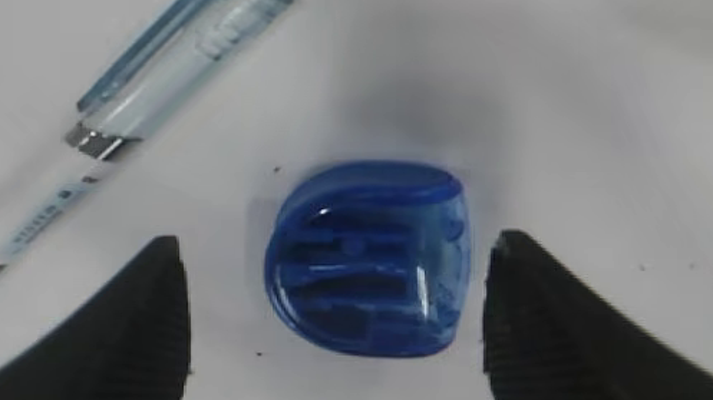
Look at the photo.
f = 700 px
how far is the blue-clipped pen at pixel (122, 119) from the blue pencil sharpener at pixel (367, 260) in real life 5.7 cm
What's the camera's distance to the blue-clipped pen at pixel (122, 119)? 14.2 cm
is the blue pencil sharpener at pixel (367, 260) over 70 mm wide no
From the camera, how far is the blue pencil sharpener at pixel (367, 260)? 13.8 cm
